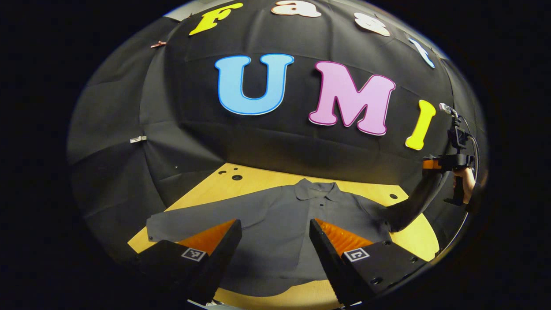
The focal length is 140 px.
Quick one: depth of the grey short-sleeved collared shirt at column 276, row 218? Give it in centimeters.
43.2
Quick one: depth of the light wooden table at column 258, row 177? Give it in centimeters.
71.2
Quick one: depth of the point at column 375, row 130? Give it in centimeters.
49.3
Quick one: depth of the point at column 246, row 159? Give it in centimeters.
74.6
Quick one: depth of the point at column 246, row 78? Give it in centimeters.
48.9
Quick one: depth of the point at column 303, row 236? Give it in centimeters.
35.2
